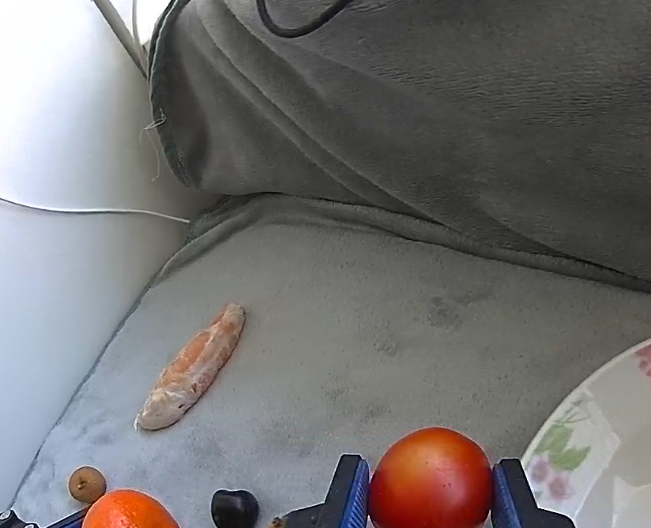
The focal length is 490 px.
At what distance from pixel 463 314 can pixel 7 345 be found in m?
0.383

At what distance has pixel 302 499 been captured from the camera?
215 millimetres

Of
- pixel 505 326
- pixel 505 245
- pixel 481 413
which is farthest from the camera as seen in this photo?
pixel 505 245

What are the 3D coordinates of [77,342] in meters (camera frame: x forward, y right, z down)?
(0.415, -0.238, 0.062)

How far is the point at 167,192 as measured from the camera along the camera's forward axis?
46.1 centimetres

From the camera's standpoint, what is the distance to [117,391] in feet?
1.200

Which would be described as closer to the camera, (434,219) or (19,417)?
(434,219)

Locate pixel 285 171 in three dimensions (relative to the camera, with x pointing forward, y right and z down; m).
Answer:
(0.360, -0.031, -0.069)

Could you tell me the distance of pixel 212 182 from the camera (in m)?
0.411

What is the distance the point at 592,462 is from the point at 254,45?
275mm

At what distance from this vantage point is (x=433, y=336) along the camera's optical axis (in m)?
0.245

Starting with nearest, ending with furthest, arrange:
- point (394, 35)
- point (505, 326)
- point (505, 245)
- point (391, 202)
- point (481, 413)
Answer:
point (394, 35)
point (481, 413)
point (505, 326)
point (505, 245)
point (391, 202)

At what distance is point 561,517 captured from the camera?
80 mm

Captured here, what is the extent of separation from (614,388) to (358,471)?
0.104 meters

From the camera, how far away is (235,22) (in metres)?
0.269

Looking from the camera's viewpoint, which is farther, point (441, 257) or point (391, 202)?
point (391, 202)

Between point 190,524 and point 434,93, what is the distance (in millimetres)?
251

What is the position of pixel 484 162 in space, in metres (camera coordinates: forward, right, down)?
(0.225, 0.075, -0.051)

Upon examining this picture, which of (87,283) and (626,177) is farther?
(87,283)

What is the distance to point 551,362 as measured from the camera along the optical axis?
20.0 cm

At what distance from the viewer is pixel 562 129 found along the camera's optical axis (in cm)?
16.6

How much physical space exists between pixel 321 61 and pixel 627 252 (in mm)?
177

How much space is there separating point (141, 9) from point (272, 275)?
28.0 centimetres
